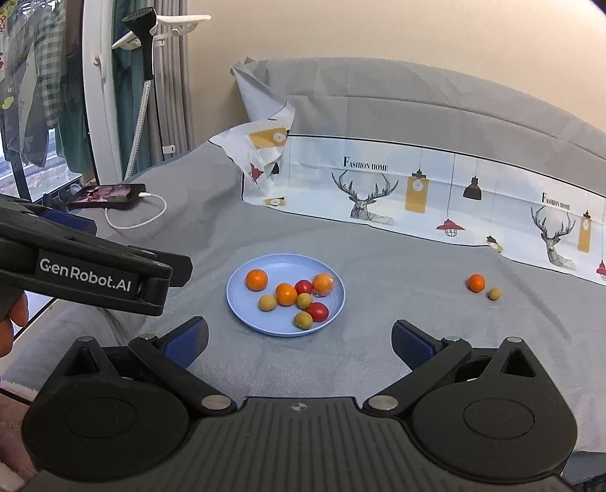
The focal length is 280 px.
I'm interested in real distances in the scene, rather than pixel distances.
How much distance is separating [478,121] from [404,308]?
1.850 feet

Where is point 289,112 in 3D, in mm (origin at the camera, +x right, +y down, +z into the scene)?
(-32, -401, 731)

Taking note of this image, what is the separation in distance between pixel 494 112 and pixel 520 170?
17.5 centimetres

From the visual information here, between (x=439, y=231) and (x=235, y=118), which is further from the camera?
(x=235, y=118)

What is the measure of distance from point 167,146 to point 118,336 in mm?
769

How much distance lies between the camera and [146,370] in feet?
0.229

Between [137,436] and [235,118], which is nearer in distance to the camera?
[137,436]

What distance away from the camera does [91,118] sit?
835 mm

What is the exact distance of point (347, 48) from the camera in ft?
2.399

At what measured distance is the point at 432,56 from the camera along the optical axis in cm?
64.3

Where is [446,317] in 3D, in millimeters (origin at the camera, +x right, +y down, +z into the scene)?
(254, 110, 439)

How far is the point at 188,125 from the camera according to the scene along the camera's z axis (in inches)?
42.21

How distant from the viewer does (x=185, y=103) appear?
1.012m

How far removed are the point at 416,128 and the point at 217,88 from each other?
790mm

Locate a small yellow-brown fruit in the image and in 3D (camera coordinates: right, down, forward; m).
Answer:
(494, 293), at (0.389, 0.078, 0.468)

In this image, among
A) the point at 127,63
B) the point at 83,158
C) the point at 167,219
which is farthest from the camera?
the point at 83,158

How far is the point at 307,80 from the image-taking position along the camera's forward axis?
716 millimetres

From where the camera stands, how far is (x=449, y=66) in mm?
638
